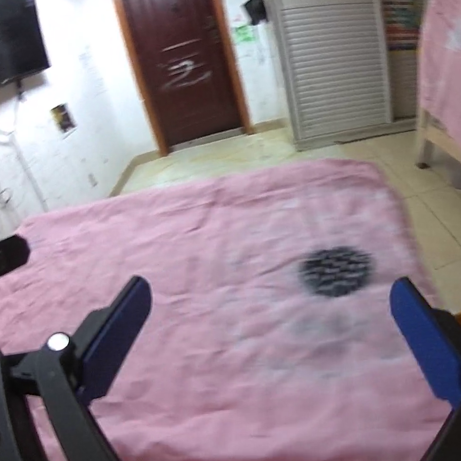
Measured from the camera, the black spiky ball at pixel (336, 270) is 0.21 meters away.
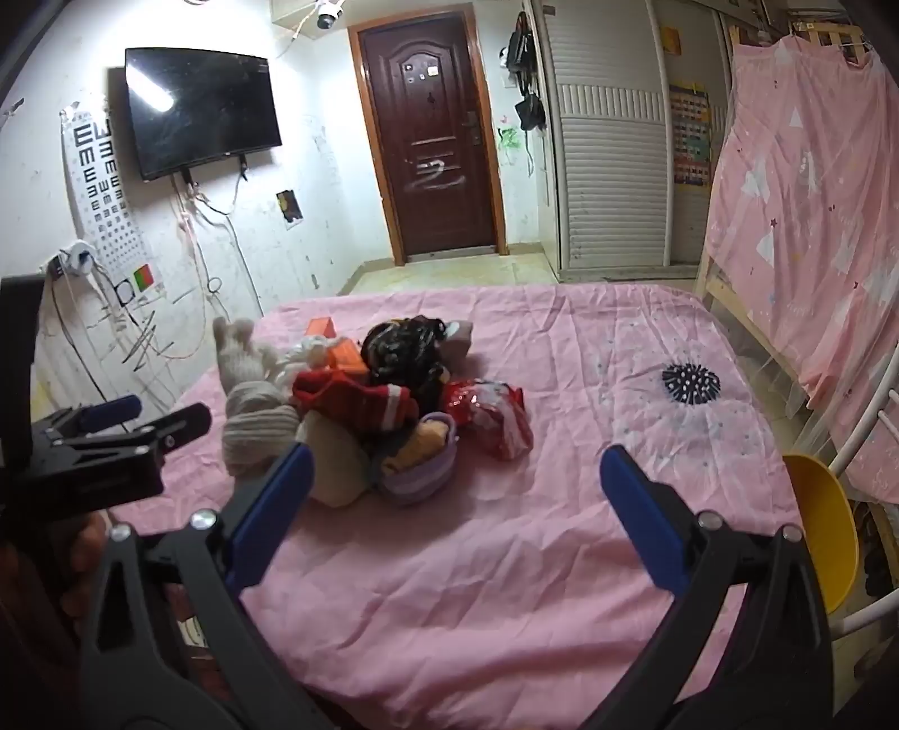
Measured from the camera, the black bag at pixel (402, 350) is 0.24 meters away.
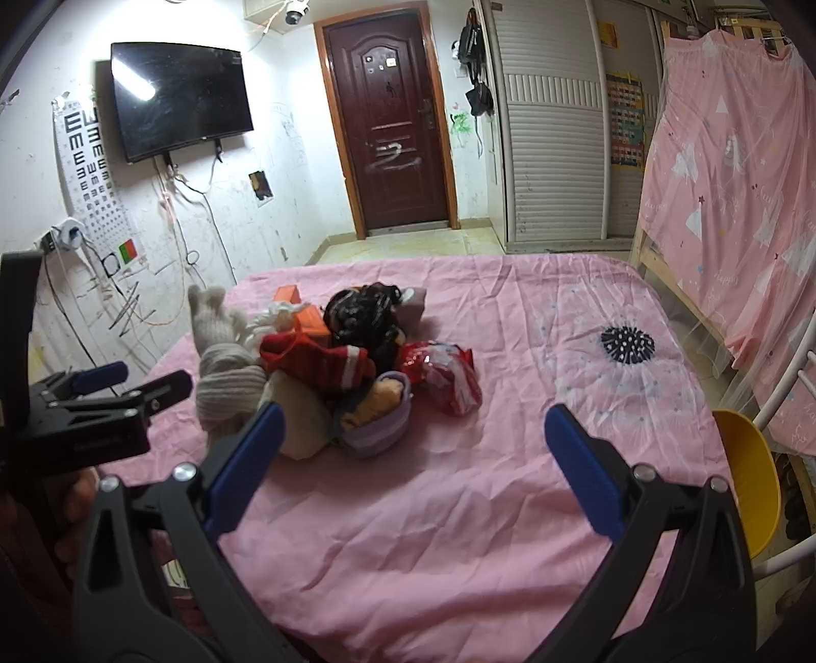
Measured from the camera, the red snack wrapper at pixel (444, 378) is 0.20 meters away.
